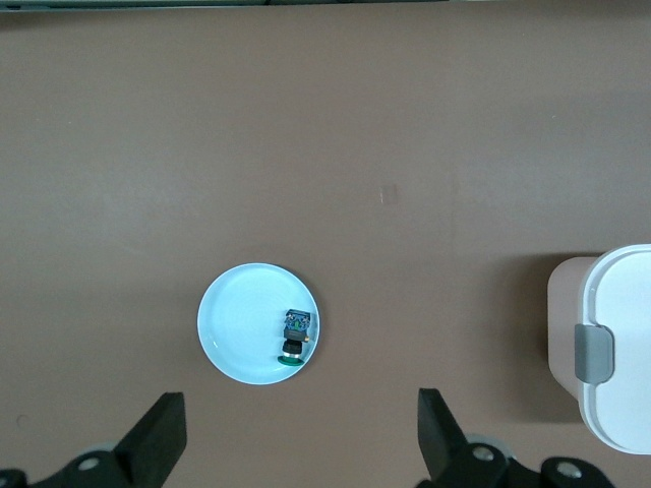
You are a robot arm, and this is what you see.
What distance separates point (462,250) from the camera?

It's about 0.583 m away.

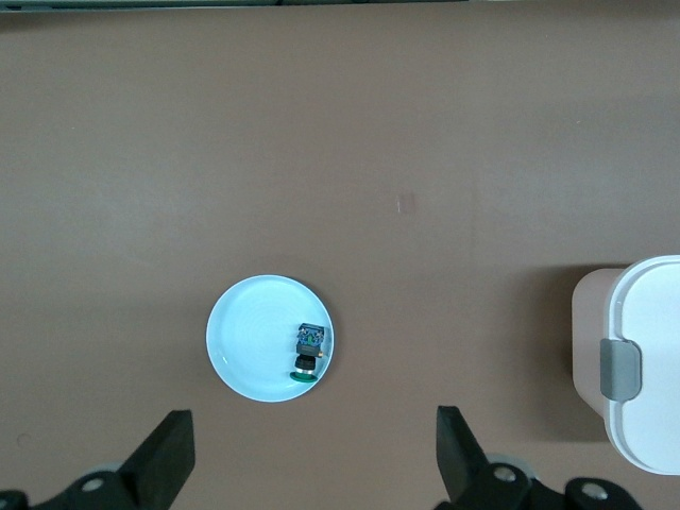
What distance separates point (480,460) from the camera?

It's about 0.114 m away.

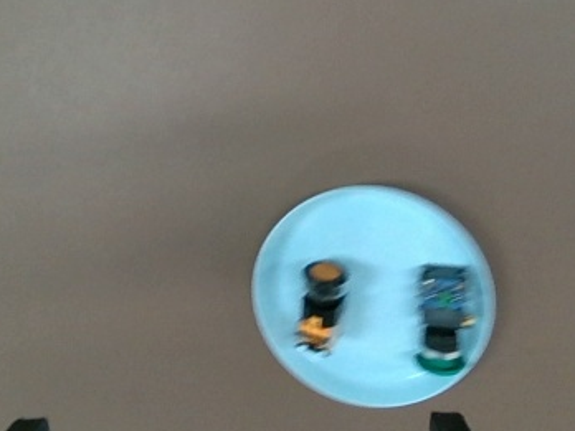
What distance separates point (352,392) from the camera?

It's about 0.531 m away.

